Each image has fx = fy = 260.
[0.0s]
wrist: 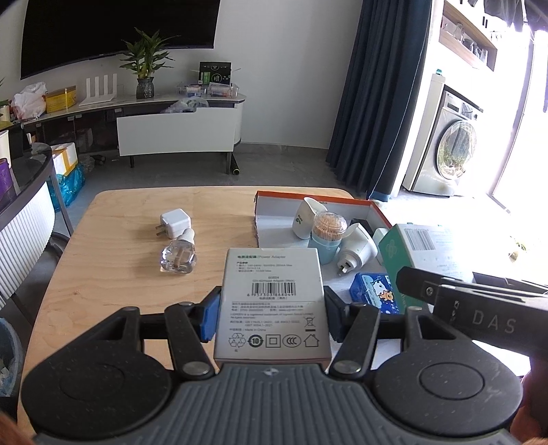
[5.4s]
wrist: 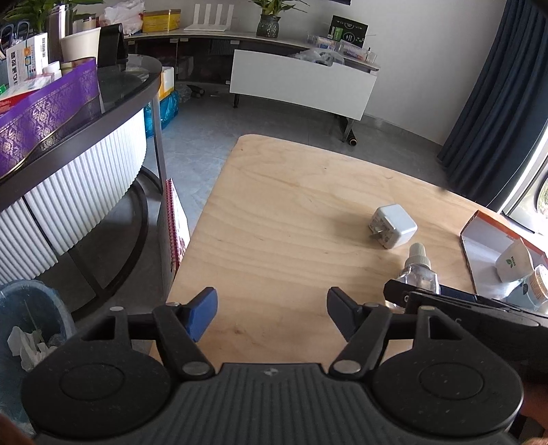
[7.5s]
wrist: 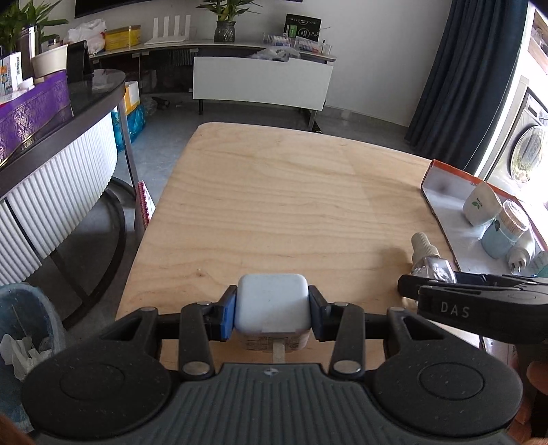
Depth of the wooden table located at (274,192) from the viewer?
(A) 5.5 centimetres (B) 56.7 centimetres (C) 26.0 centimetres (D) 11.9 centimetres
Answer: (C) 26.0 centimetres
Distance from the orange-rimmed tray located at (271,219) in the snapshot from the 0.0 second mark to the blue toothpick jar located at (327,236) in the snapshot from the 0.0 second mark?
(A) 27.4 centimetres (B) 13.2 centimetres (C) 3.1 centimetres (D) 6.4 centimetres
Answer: (B) 13.2 centimetres
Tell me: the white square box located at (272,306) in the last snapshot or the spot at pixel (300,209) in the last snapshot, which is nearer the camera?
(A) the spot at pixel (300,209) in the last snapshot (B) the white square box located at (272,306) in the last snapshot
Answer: (B) the white square box located at (272,306) in the last snapshot
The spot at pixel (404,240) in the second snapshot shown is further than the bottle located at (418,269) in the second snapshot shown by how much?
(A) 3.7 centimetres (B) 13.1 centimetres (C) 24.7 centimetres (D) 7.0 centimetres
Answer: (A) 3.7 centimetres
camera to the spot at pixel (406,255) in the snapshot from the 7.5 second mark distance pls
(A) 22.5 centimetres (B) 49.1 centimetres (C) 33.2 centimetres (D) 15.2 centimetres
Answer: (A) 22.5 centimetres
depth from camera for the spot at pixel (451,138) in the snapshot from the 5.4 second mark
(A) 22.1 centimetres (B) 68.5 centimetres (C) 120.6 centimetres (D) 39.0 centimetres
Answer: (C) 120.6 centimetres
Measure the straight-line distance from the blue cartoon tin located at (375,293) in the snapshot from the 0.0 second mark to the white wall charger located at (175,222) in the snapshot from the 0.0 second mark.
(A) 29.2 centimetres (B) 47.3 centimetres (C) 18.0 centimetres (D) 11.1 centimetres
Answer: (A) 29.2 centimetres
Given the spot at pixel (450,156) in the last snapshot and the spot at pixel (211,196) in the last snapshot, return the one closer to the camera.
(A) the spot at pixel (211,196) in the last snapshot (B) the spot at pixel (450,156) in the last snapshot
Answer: (A) the spot at pixel (211,196) in the last snapshot
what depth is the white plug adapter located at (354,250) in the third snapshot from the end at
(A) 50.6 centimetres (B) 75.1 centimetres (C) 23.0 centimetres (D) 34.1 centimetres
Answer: (D) 34.1 centimetres
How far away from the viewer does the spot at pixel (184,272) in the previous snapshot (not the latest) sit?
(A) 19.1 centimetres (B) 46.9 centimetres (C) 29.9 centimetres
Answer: (A) 19.1 centimetres
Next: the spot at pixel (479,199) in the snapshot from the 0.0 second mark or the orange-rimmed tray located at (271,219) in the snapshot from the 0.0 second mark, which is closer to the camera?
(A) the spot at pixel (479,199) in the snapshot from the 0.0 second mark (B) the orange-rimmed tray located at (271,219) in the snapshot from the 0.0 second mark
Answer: (B) the orange-rimmed tray located at (271,219) in the snapshot from the 0.0 second mark
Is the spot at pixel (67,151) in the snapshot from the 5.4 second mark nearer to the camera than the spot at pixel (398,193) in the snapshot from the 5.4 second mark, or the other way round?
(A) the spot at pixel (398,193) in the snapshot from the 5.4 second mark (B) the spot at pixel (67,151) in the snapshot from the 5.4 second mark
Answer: (B) the spot at pixel (67,151) in the snapshot from the 5.4 second mark
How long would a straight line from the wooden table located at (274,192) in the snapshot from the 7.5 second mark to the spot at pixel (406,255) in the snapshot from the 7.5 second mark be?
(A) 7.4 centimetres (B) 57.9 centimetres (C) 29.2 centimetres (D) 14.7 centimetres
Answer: (D) 14.7 centimetres
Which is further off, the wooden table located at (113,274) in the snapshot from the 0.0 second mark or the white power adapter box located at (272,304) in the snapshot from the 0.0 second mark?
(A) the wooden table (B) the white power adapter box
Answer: (A) the wooden table
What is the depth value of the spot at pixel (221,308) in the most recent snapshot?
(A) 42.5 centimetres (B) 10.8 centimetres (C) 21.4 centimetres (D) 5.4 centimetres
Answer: (B) 10.8 centimetres
